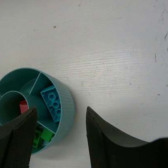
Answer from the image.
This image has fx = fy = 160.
How far do I shift left or right to line up with the bowl at (67, 101), in mm?
Right: 5mm.
Would the gripper still be short of the bowl at (67, 101) after advancing 50mm in the direction it points?
A: No
B: Yes
B
